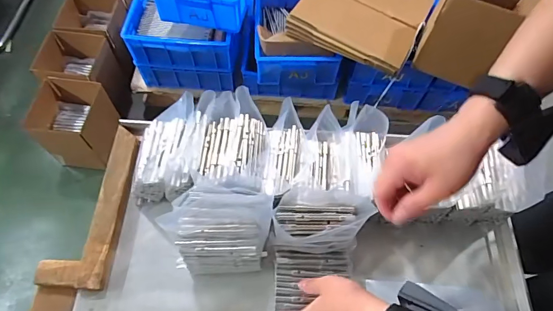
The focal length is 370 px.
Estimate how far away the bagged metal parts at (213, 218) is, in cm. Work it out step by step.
Opposite edges: (155, 221), (270, 221)
Physical span ≈ 17.4 cm
Apparent span = 270 - 155 = 115 px
Distance from the camera = focal length × physical span / apparent span = 370 × 17.4 / 115 = 56.0 cm
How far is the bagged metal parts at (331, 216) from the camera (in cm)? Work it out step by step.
Opposite edges: (274, 209), (370, 216)
Physical span ≈ 14.6 cm
Apparent span = √((370 - 274)² + (216 - 209)²) = 96 px
Distance from the camera = focal length × physical span / apparent span = 370 × 14.6 / 96 = 56.3 cm
